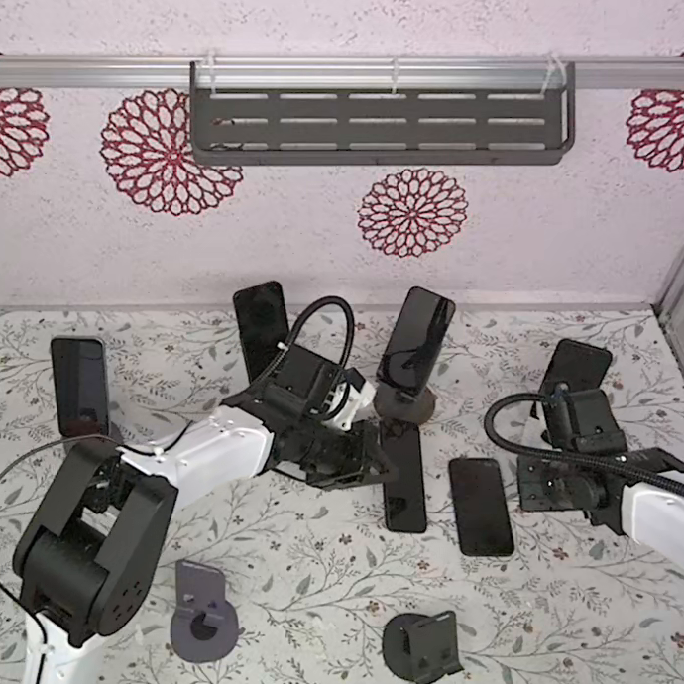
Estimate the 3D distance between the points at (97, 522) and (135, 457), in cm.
43.6
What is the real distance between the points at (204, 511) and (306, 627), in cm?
20.9
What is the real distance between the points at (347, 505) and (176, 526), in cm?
23.2
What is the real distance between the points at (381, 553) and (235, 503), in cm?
20.7
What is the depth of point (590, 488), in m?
0.659
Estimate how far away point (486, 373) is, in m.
1.161
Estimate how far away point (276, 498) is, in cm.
101.5
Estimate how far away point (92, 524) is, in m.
0.987
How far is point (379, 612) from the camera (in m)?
0.911
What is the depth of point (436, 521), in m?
0.991
